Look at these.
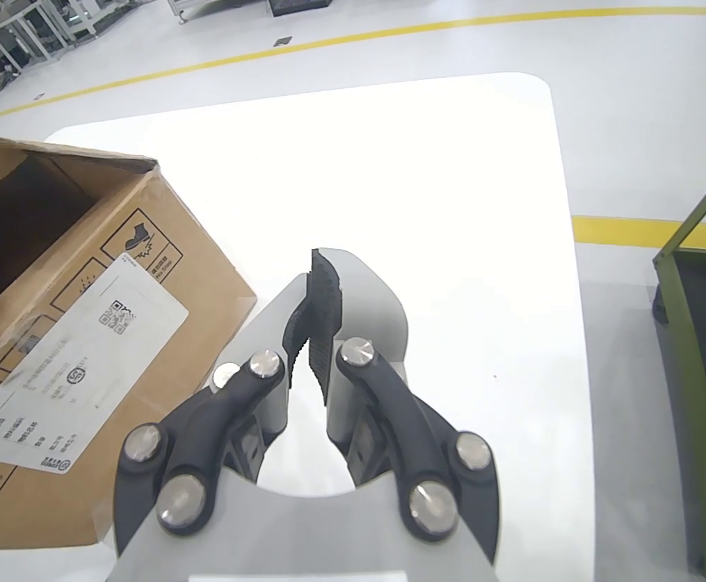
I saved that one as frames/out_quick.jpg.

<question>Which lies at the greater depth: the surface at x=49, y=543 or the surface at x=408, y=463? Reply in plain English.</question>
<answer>Measured from the camera, the farther of the surface at x=49, y=543 and the surface at x=408, y=463 is the surface at x=49, y=543.</answer>
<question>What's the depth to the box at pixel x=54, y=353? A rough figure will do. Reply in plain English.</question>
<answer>The estimated depth of the box at pixel x=54, y=353 from the camera is 0.17 m.</answer>
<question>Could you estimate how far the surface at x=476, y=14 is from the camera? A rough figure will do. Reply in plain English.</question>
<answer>Relative to the camera, the surface at x=476, y=14 sits at a depth of 1.79 m.</answer>
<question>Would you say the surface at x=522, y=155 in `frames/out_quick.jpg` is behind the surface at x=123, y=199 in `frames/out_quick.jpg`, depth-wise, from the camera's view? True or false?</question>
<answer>true</answer>
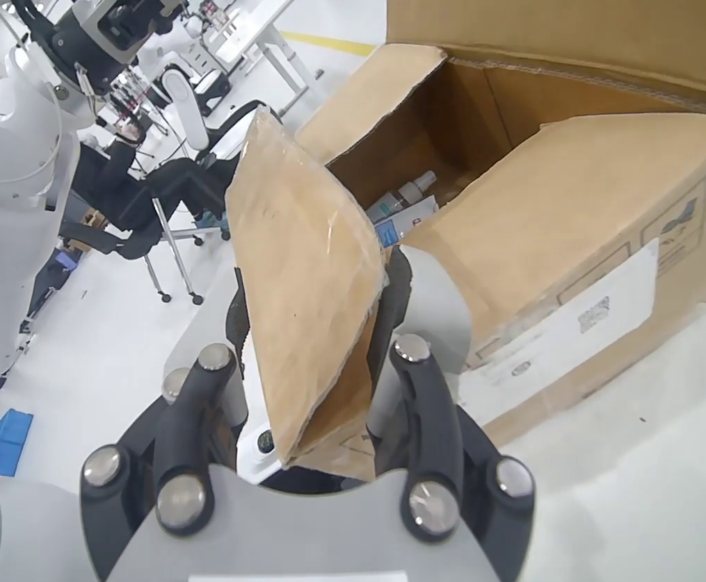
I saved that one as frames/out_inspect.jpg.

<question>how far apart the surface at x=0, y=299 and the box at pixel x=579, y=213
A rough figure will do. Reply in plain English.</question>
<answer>Measured point to point, the surface at x=0, y=299 and the box at pixel x=579, y=213 are 0.52 m apart.</answer>
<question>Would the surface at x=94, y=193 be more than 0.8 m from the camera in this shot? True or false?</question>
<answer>true</answer>
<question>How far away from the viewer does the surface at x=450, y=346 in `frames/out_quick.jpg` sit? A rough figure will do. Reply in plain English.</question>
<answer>Relative to the camera, the surface at x=450, y=346 in `frames/out_quick.jpg` sits at a depth of 0.27 m.</answer>
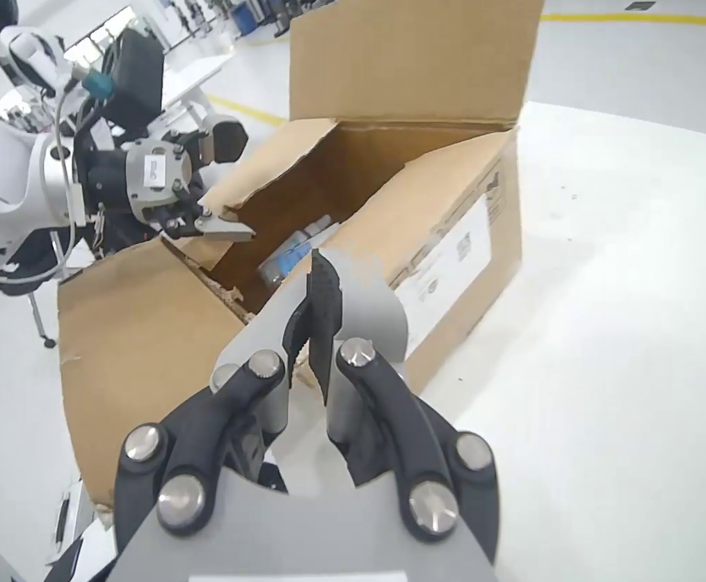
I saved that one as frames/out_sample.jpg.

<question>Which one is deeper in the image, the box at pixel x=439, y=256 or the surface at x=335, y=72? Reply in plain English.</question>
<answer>Looking at the surface at x=335, y=72 and the box at pixel x=439, y=256, the one further back is the surface at x=335, y=72.</answer>
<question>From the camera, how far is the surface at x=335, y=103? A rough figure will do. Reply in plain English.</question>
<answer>The photo places the surface at x=335, y=103 at a depth of 0.38 m.</answer>
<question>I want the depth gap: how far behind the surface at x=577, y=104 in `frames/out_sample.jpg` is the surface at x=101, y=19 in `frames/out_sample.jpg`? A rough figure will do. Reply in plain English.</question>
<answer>The range offset of the surface at x=101, y=19 in `frames/out_sample.jpg` beyond the surface at x=577, y=104 in `frames/out_sample.jpg` is 3.69 m.</answer>
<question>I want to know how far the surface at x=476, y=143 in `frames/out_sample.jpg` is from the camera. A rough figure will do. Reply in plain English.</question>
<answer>The depth of the surface at x=476, y=143 in `frames/out_sample.jpg` is 0.26 m.</answer>
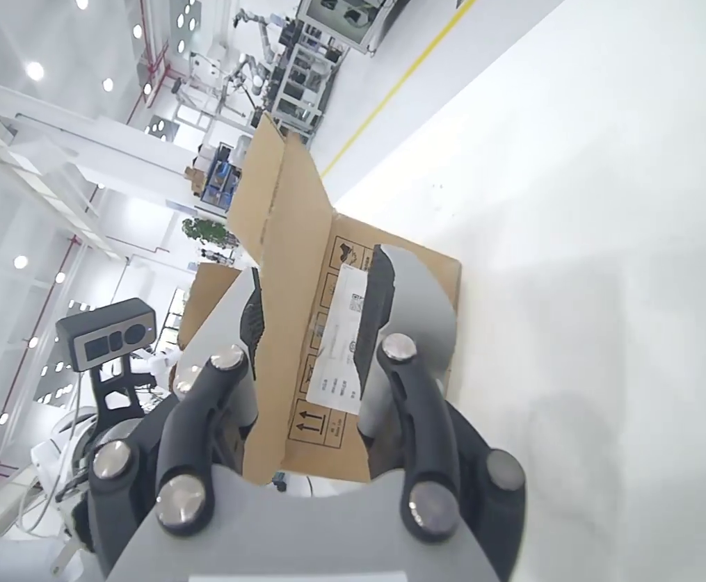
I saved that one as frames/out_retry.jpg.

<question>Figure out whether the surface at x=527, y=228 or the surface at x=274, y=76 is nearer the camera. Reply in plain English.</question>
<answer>Comparing how far the surface at x=274, y=76 and the surface at x=527, y=228 are from the camera, the nearer is the surface at x=527, y=228.</answer>
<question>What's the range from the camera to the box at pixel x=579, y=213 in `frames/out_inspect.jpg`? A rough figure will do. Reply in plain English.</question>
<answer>Relative to the camera, the box at pixel x=579, y=213 in `frames/out_inspect.jpg` sits at a depth of 0.15 m.</answer>
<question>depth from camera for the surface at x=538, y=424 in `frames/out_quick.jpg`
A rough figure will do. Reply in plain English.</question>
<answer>The range from the camera to the surface at x=538, y=424 in `frames/out_quick.jpg` is 0.23 m.</answer>
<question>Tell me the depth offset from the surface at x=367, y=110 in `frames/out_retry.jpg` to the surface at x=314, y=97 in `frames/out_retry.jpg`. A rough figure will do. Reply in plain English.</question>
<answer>Compared with the surface at x=367, y=110 in `frames/out_retry.jpg`, the surface at x=314, y=97 in `frames/out_retry.jpg` is farther from the lens by 1.82 m.</answer>
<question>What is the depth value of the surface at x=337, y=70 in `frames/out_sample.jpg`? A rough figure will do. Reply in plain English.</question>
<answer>The distance from the camera to the surface at x=337, y=70 in `frames/out_sample.jpg` comes out to 0.37 m.</answer>
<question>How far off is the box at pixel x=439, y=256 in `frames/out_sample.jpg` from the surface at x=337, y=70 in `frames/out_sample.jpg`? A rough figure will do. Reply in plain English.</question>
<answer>The straight-line distance between the surface at x=337, y=70 in `frames/out_sample.jpg` and the box at pixel x=439, y=256 in `frames/out_sample.jpg` is 0.27 m.</answer>
